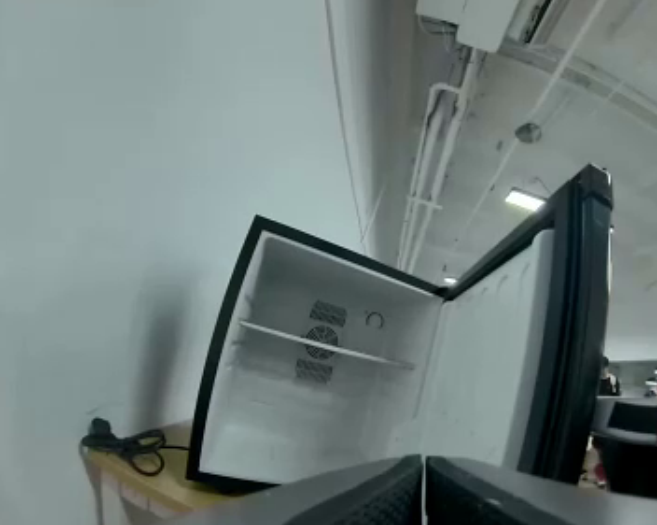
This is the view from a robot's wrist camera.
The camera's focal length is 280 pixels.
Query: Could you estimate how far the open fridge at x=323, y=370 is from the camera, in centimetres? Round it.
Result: 67 centimetres
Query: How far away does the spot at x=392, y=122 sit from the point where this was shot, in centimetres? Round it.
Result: 277 centimetres
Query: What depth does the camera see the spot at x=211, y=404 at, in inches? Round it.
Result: 17 inches
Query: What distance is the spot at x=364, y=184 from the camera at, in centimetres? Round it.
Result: 242 centimetres
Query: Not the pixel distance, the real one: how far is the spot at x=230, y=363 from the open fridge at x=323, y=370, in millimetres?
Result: 249 millimetres
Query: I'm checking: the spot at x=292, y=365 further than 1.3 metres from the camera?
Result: no
